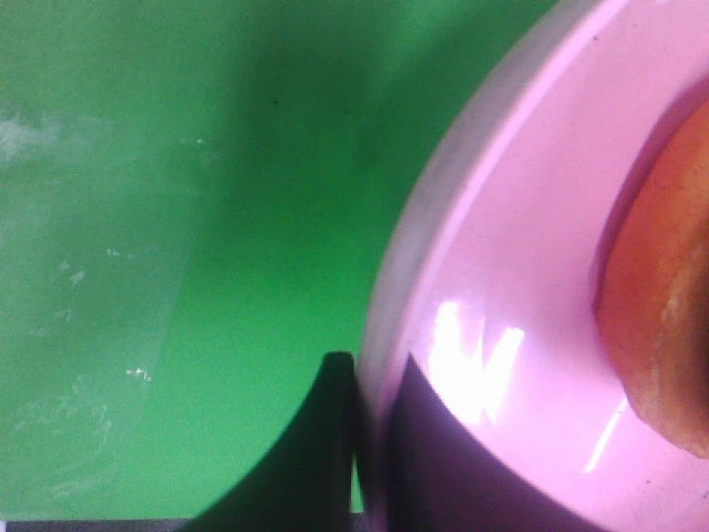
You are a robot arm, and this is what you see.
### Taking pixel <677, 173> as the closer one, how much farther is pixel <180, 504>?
Approx. 6.3 centimeters.

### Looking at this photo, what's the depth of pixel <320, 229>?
Approx. 17.5 centimeters.

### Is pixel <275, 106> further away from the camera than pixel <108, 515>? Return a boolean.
False

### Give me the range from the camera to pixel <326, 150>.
Approx. 16.7 centimeters.

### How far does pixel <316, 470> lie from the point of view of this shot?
Approx. 7.1 centimeters.

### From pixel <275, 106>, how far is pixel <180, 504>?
Approx. 13.9 centimeters.

